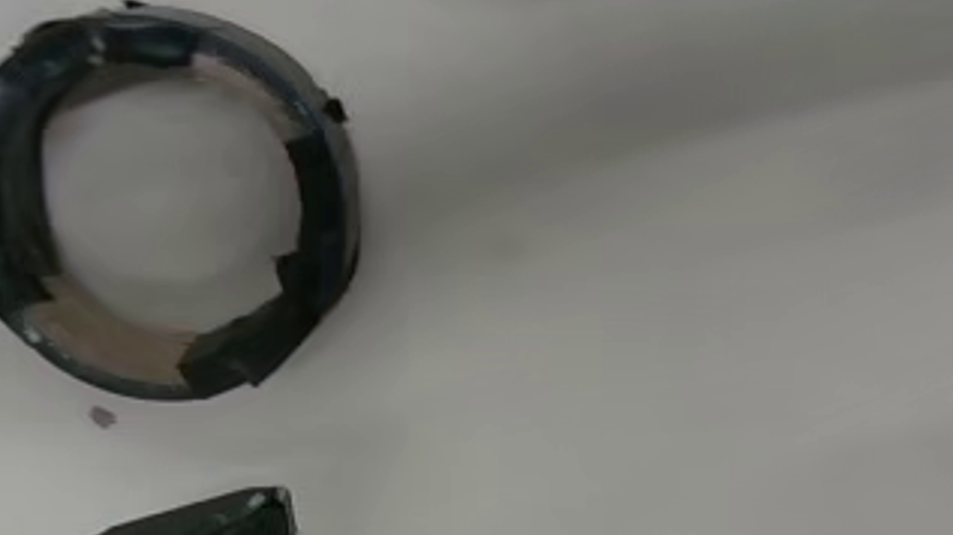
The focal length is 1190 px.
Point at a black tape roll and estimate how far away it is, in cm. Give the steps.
Pixel: (115, 356)
Edges: (156, 7), (156, 398)
Span in pixels = 398 - 7 = 391 px
Physical span ~ 4.4 cm
Depth = focal length * physical span / span in pixels = 1190 * 4.4 / 391 = 13.4 cm
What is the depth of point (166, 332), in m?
0.15
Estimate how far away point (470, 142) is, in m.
0.14
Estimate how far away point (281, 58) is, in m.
0.14
